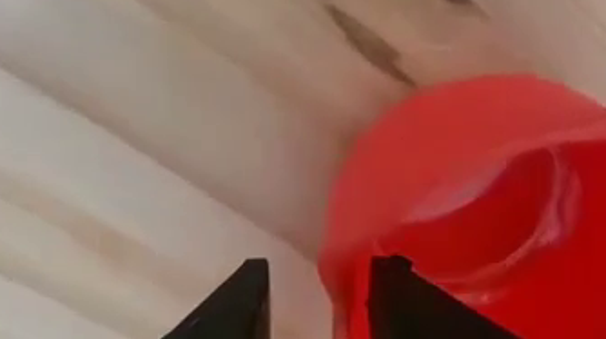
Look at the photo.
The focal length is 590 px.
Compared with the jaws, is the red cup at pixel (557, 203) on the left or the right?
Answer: Right
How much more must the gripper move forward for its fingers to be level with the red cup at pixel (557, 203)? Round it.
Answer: Around 0.04 metres
